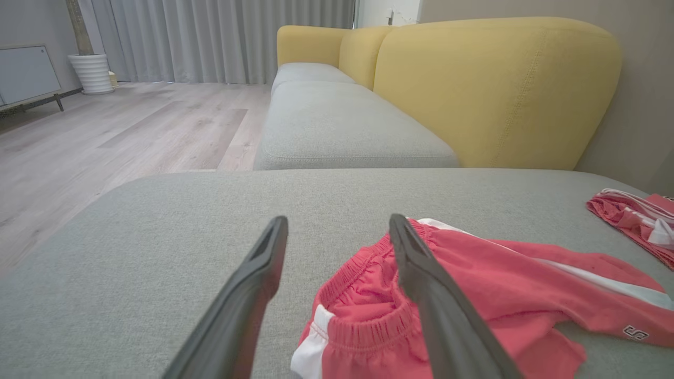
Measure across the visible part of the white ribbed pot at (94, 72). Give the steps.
Actual size: about 28.2 cm
Opposite edges: (78, 76), (108, 70)
Apparent size = sqrt((108 - 78)^2 + (76 - 70)^2) = 31 px
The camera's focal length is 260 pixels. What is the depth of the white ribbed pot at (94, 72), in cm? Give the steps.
Depth = focal length * actual size / apparent size = 260 * 28.2 / 31 = 236.5 cm
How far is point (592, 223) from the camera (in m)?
0.359
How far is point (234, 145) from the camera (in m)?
1.555
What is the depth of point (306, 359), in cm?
17.1
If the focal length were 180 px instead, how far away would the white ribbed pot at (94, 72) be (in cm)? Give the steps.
Depth = focal length * actual size / apparent size = 180 * 28.2 / 31 = 163.7 cm
